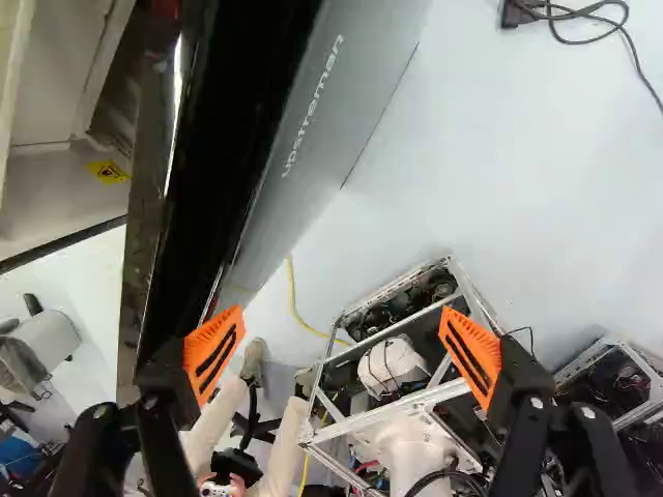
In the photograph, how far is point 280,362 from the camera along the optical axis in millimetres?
1367

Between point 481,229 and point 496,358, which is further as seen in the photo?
point 481,229

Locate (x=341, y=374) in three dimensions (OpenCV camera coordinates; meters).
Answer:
(0.003, 0.361, 0.775)

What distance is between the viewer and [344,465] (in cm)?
70.7

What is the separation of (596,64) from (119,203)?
109.3 centimetres

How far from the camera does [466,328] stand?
0.485ft

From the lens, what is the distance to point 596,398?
0.919 m

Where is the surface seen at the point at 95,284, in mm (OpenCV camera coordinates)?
(-1318, 133, 1304)

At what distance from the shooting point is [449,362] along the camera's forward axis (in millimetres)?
506

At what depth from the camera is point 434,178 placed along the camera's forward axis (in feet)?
2.683

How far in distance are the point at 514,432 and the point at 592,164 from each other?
1.013m

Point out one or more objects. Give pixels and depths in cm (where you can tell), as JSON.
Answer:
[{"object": "yellow label", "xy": [107, 172], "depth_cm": 25.8}, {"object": "fridge door", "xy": [357, 93]}]

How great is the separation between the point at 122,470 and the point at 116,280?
1.575 m

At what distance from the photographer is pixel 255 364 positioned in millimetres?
1305

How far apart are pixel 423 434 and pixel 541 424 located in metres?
0.515

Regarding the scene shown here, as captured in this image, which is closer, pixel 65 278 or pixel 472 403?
pixel 472 403

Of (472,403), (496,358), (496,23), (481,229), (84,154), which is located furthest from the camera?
(481,229)

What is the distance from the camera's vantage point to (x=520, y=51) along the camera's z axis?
64.1 cm
